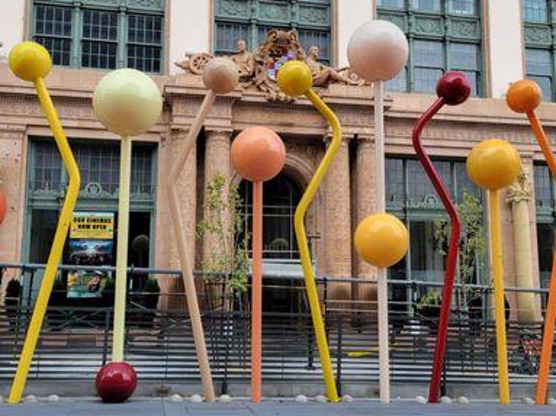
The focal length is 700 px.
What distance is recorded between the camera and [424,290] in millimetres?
23969

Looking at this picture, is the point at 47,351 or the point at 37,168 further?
the point at 37,168

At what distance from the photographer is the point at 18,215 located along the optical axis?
2171 cm

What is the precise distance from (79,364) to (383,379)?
17.4ft

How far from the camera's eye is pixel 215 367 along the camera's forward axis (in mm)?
11902

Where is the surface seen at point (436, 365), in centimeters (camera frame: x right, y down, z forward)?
(233, 233, 1031)

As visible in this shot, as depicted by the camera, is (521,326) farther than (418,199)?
No

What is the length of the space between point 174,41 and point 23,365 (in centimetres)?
1606

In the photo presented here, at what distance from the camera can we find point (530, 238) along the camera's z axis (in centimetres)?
2455

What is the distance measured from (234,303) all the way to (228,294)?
0.69m

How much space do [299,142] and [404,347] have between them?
39.6ft

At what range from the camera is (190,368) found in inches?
477

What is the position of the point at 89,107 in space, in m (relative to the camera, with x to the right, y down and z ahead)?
(-6.04, -3.20, 22.44)

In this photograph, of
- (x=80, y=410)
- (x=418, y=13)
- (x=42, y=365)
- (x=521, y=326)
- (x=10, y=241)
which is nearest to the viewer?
(x=80, y=410)

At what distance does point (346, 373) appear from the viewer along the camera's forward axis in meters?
12.8

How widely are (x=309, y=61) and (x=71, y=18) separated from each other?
8.10 meters

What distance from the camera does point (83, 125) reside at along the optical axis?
22.4m

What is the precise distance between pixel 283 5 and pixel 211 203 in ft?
29.0

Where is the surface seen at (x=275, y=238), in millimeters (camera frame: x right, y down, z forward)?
(-97, 1033, 23750)

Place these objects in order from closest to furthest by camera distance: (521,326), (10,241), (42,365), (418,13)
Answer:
(42,365) < (521,326) < (10,241) < (418,13)

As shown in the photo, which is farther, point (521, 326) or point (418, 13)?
point (418, 13)

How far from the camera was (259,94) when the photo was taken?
2281cm

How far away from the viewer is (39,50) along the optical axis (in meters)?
9.85
